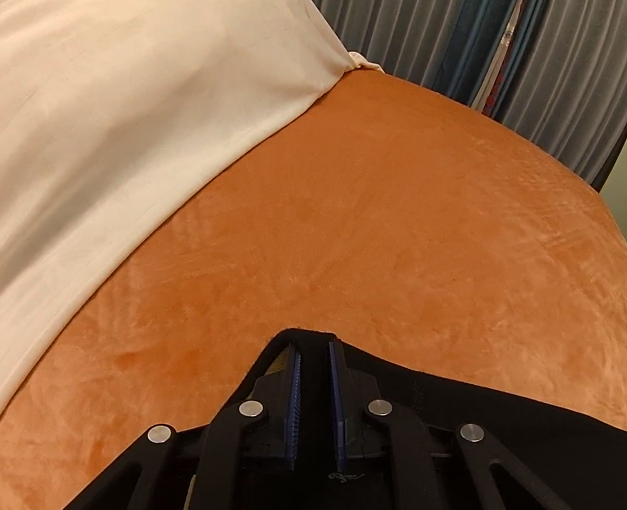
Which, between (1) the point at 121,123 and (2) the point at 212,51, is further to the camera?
(2) the point at 212,51

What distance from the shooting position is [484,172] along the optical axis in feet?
1.913

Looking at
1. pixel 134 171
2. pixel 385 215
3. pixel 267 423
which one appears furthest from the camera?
pixel 385 215

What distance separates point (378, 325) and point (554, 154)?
1788mm

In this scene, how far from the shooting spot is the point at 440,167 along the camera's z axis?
53.8 centimetres

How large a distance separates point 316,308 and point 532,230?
47.6cm

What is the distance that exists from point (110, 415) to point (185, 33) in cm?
46.6

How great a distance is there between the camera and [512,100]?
1.209 metres

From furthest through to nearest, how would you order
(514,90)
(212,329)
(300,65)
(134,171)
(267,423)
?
(514,90) > (300,65) > (134,171) > (212,329) > (267,423)

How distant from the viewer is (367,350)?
26.0cm

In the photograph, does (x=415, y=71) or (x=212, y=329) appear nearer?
(x=212, y=329)

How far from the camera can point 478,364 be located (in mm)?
264

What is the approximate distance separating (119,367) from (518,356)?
16.59 inches

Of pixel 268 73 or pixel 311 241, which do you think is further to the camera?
pixel 268 73

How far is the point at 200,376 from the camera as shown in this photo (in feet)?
0.721

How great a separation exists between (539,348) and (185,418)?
0.404m

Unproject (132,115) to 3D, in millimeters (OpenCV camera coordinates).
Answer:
(-219, -174, 287)

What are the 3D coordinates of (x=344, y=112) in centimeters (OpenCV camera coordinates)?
(7.1, -32.7, 63.0)

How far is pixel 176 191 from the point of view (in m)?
0.346

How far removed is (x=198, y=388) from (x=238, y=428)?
0.177 meters

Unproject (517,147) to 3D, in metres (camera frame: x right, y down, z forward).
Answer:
(0.718, -0.397, 0.830)

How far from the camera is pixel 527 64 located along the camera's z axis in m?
1.031

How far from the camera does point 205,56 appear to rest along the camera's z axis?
0.340m
